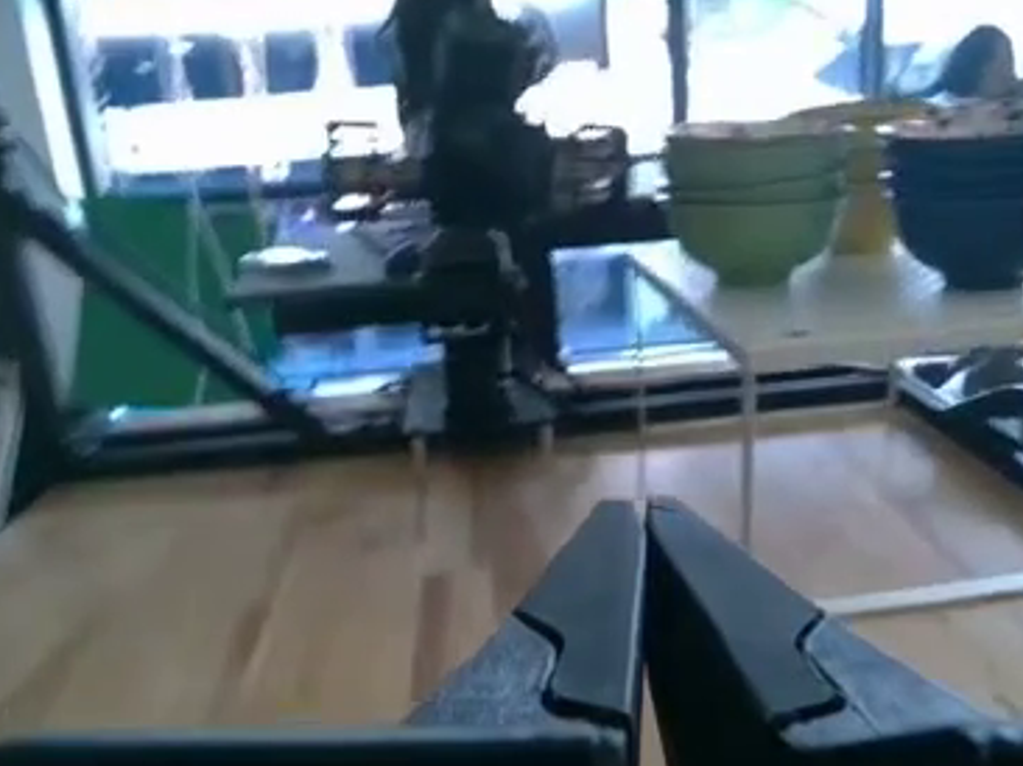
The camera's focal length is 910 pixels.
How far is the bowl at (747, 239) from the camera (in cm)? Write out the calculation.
Real size ≈ 8.8 cm
Edges: (681, 243), (829, 241)
Size in pixels = √((829 − 681)² + (243 − 241)²) = 148 px
Depth = focal length × real size ÷ size in pixels = 910 × 8.8 ÷ 148 = 54.1 cm
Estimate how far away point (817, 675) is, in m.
0.07
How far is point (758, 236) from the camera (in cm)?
53.0
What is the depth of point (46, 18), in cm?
313.4
